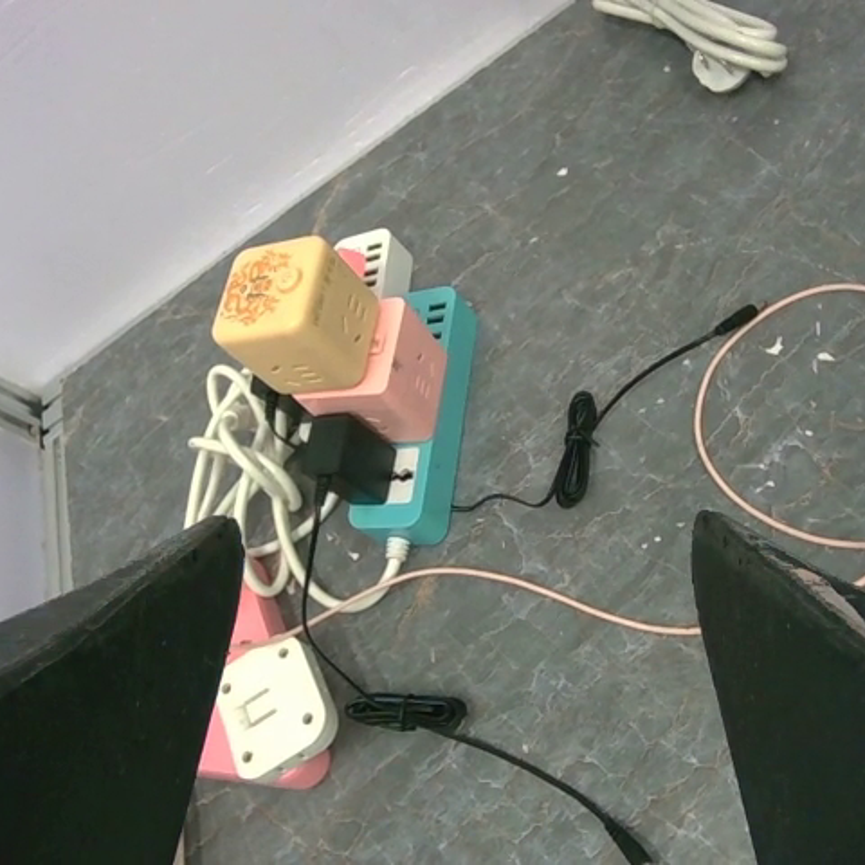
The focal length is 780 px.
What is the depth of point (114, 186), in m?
0.61
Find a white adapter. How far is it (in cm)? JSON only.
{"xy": [273, 692], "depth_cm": 40.4}
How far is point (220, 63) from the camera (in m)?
0.57
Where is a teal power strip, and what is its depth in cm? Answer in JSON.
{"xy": [411, 518], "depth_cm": 42.8}
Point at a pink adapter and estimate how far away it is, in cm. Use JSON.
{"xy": [395, 397], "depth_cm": 40.6}
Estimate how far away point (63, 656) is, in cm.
8.4
